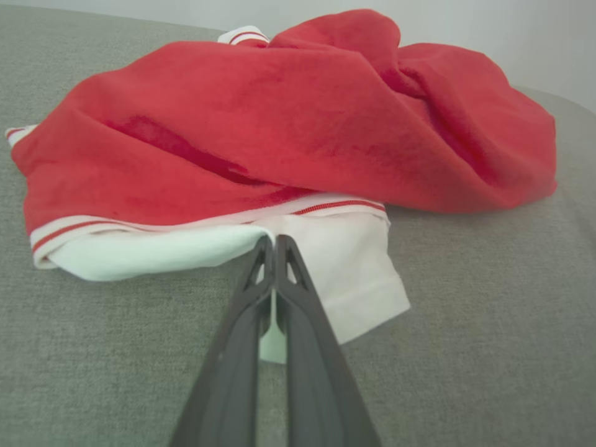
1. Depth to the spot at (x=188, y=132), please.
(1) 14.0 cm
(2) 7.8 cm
1
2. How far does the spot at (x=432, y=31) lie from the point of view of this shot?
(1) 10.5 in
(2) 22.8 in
2
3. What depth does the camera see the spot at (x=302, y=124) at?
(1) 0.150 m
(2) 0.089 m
1
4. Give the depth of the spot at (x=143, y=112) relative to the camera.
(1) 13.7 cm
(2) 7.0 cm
1
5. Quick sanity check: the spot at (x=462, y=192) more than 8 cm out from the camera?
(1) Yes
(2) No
1
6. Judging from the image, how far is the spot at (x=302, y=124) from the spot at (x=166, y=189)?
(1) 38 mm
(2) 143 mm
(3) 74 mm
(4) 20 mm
3
